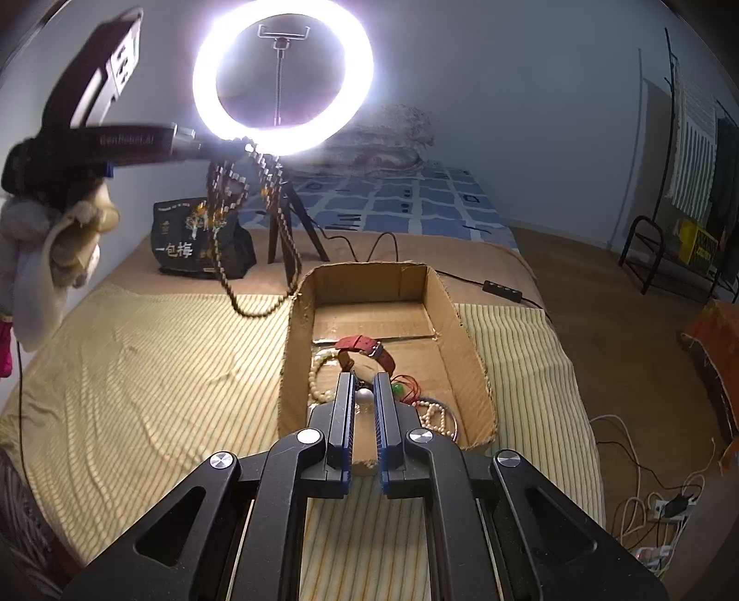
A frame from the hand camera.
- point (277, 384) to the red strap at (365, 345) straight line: 11 centimetres.
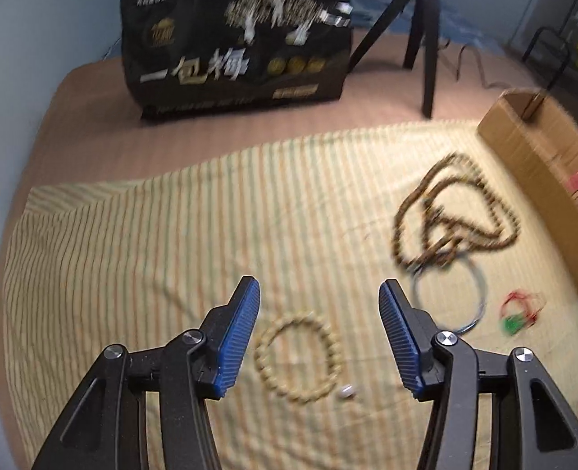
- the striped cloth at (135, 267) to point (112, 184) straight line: 9 centimetres.
